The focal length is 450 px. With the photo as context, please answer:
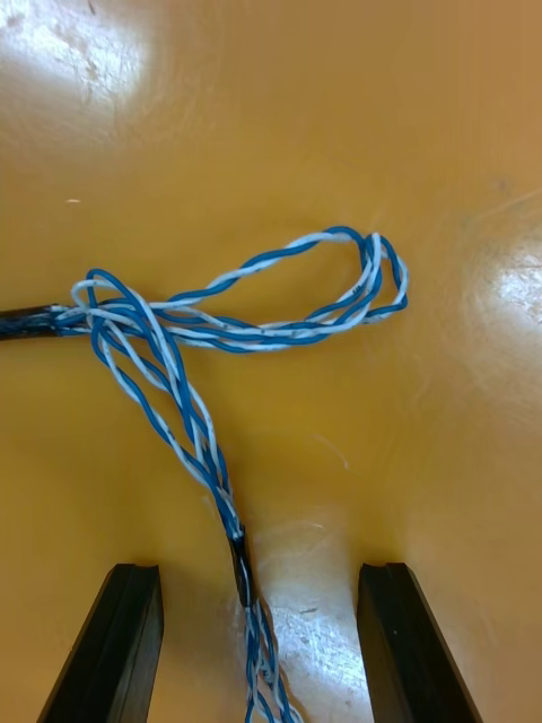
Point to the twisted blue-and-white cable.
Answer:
(243, 332)

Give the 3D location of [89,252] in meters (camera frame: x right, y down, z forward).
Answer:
(-0.033, -0.021, 0.086)

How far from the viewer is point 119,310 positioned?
80mm

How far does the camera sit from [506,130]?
7.8 cm

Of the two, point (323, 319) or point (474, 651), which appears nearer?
point (323, 319)

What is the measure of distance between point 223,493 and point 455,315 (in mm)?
59

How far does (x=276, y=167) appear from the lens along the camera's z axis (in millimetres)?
81

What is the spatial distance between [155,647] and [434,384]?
0.08 metres

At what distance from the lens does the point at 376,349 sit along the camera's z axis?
88 millimetres

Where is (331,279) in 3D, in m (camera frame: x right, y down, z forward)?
(0.013, -0.015, 0.084)

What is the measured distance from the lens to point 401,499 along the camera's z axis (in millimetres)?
96

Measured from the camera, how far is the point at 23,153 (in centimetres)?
8.1

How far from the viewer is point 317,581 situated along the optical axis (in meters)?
0.10

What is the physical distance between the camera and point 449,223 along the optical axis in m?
0.08

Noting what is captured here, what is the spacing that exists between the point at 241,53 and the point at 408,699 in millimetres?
109

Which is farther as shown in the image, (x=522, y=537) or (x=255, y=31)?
(x=522, y=537)

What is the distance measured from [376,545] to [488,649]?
0.04m

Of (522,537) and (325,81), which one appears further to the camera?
(522,537)
